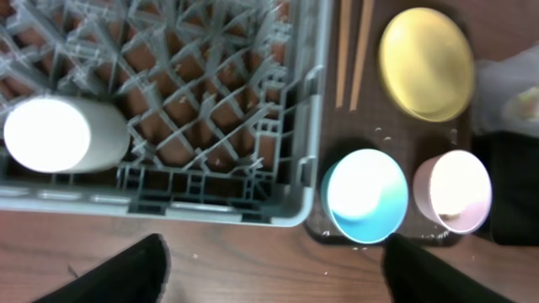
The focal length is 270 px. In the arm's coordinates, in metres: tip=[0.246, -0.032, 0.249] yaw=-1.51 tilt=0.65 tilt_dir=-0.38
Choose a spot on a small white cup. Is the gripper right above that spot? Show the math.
Small white cup: at (63, 134)
Spot straight below the gripper: (215, 210)
Error right in the picture: about -0.120 m
Error up in the picture: about 0.059 m
Picture right, in the arm's axes = (cos(yaw), sin(yaw)) = (cos(-1.51), sin(-1.51)) = (0.061, -0.998)
Picture up, in the arm's axes = (-sin(yaw), cos(yaw)) = (0.998, 0.061)
Move = error right * picture right + error up * picture up = -0.120 * (0.061, -0.998) + 0.059 * (0.998, 0.061) = (0.052, 0.123) m
Target = tip + move = (0.246, -0.032) + (0.052, 0.123) = (0.298, 0.091) m
Length of the move = sqrt(0.052^2 + 0.123^2) = 0.134 m
Lined up (within 0.02 m)? 0.134 >= 0.02, so no
